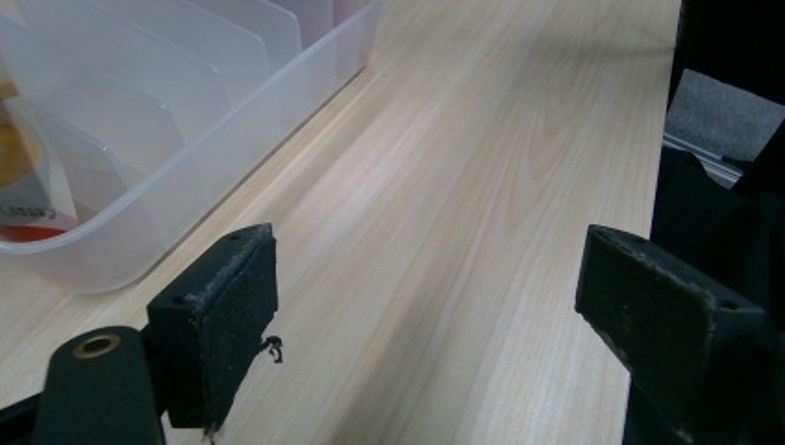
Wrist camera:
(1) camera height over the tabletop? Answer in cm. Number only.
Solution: 16.5
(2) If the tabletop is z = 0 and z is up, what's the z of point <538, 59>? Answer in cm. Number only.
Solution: 0.0
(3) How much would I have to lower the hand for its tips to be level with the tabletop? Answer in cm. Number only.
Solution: 6.8
